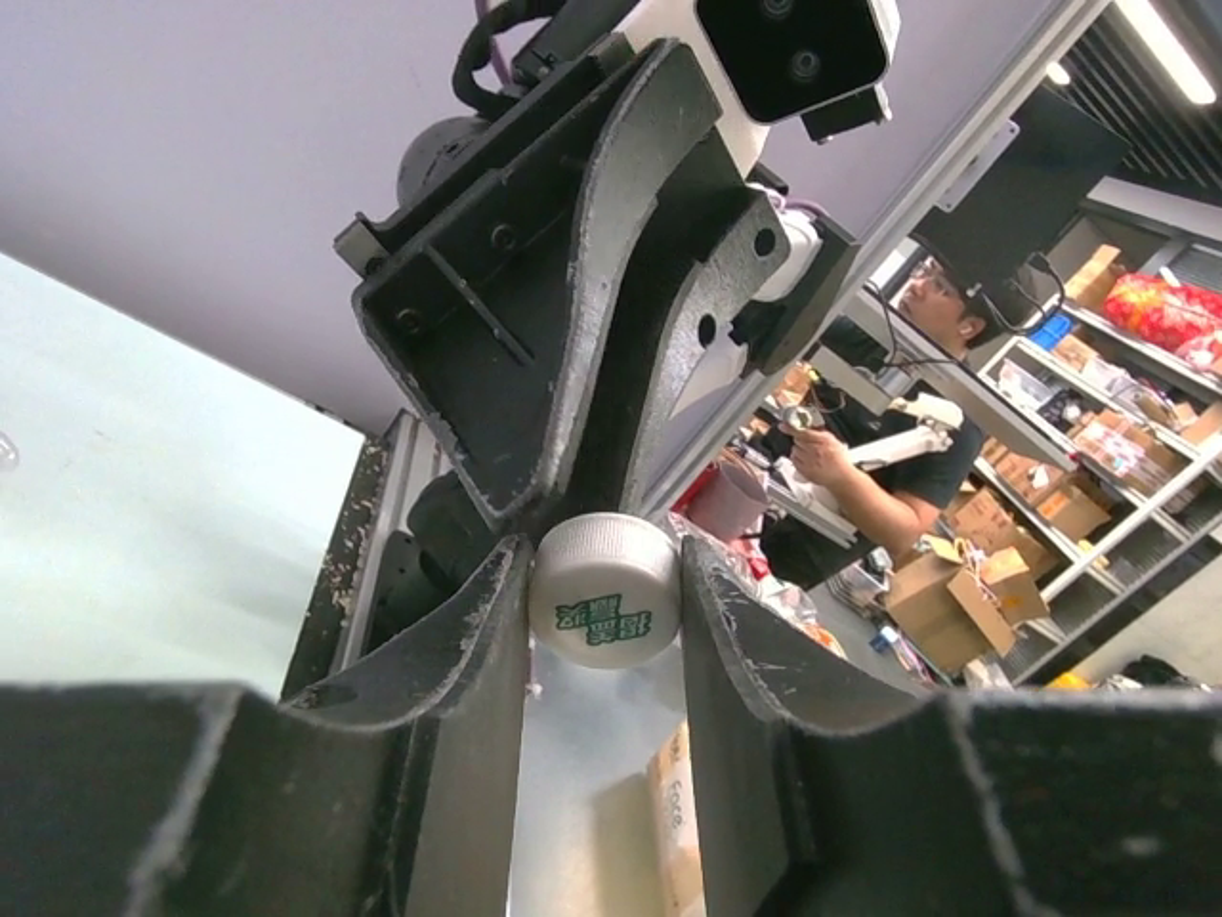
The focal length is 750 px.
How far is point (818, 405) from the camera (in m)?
1.317
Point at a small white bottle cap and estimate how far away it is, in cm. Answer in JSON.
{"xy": [604, 581], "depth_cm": 13.5}
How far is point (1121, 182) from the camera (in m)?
4.608
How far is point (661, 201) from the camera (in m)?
0.198
